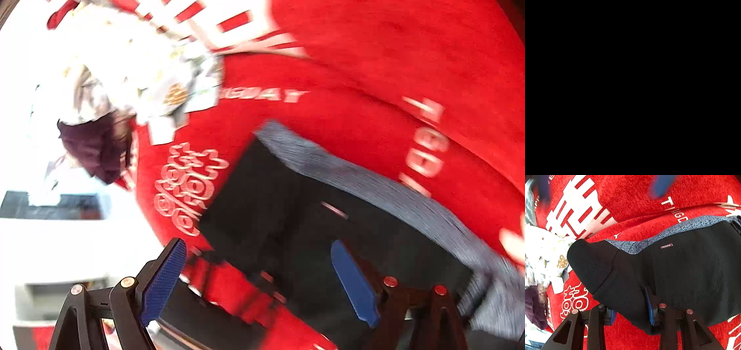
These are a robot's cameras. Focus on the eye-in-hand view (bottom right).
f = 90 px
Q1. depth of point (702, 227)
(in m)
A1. Approximately 0.15 m

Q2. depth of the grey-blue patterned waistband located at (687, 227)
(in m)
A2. Approximately 0.17 m

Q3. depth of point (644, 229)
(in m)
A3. Approximately 0.27 m

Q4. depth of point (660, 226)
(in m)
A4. Approximately 0.25 m

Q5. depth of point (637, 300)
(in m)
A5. Approximately 0.08 m

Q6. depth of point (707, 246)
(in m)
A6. Approximately 0.13 m

